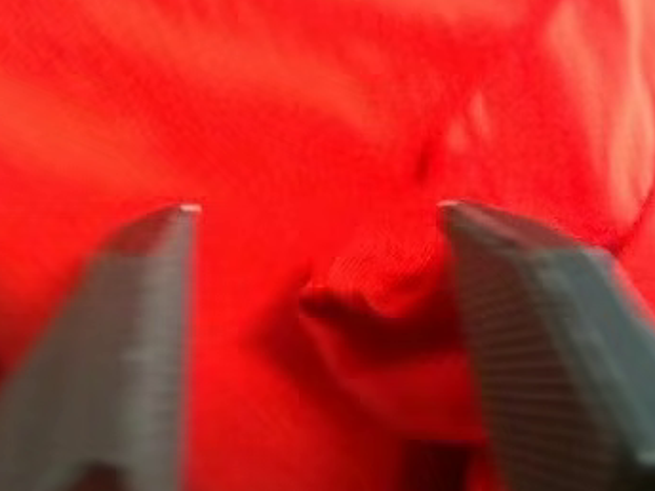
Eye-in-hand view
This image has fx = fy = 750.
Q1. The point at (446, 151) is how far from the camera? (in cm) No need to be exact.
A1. 13 centimetres.

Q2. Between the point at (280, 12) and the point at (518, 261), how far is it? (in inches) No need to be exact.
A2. I get 3 inches.

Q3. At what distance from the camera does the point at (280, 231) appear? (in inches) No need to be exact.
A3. It's 4 inches away.

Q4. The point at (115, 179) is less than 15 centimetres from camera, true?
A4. yes

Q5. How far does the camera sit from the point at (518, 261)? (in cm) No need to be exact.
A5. About 8 centimetres from the camera.

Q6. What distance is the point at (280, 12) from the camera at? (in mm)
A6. About 134 millimetres.

